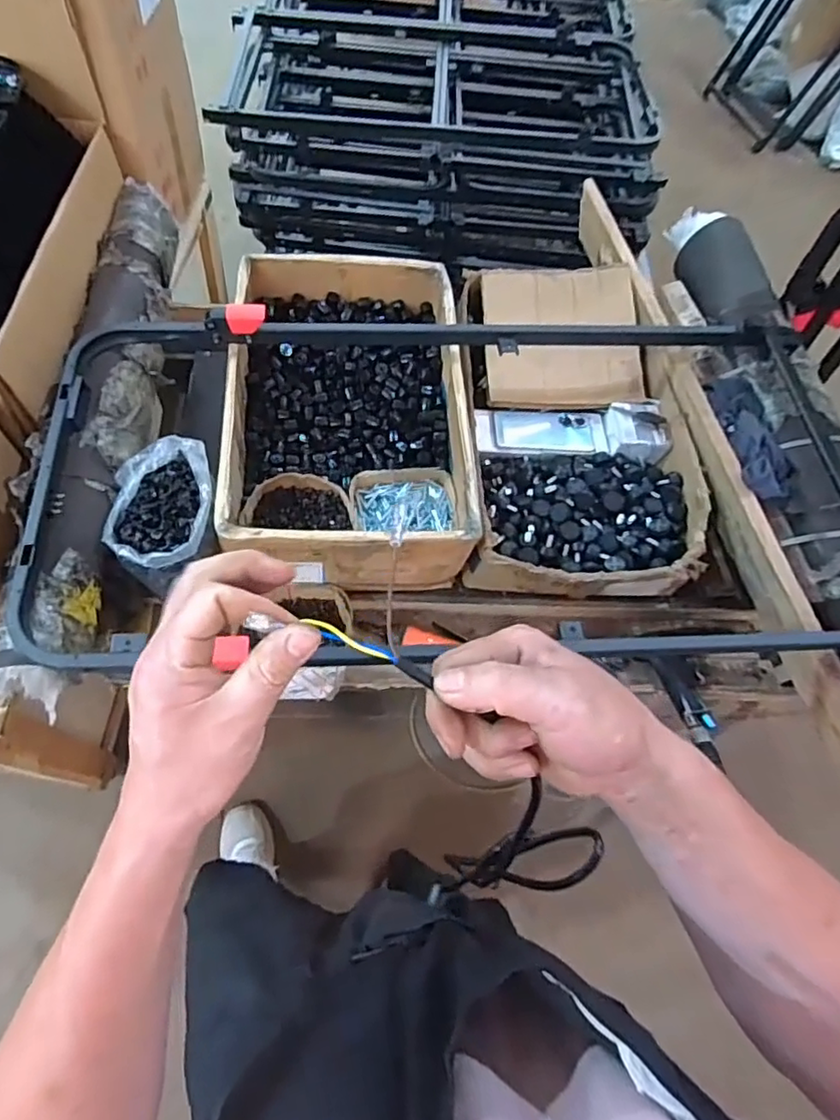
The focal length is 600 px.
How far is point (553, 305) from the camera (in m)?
0.996
